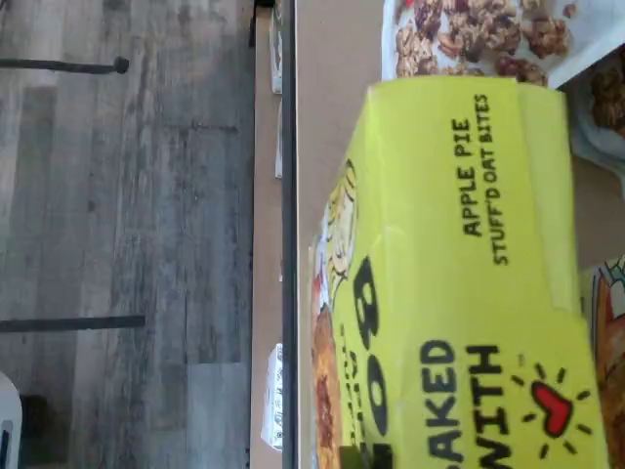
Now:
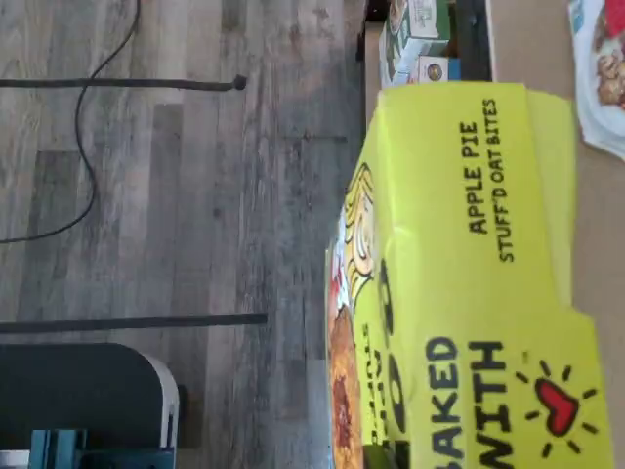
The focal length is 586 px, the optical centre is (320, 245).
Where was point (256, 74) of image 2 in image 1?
[140, 57]
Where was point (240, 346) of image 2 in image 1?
[113, 351]
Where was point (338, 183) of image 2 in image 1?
[227, 175]
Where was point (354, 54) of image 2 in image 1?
[247, 39]
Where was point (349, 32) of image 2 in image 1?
[241, 17]
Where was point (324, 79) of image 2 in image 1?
[215, 65]
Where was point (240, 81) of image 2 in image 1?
[122, 64]
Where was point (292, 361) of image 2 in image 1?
[171, 366]
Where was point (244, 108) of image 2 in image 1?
[125, 93]
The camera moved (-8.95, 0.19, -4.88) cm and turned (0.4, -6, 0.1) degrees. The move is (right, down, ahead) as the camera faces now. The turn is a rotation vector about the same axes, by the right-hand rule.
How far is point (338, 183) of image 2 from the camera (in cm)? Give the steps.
Match in image 1: (227, 175)
Lens distortion: small
With the camera's turn undone = (227, 175) rotated by (-0.4, 6, -0.1) degrees = (289, 180)
Disparity in x = 289 − 338 = -49 px
Pixels from centre = 289 − 320 = -31 px
Depth = (focal length × move right − pixels from centre × move ahead) ÷ disparity = (586 × (-8.95) − (-31) × (-4.88)) ÷ (-49) = (-5244.7 − 151.28) ÷ (-49) = -5395.98 ÷ (-49) = 110.1 cm
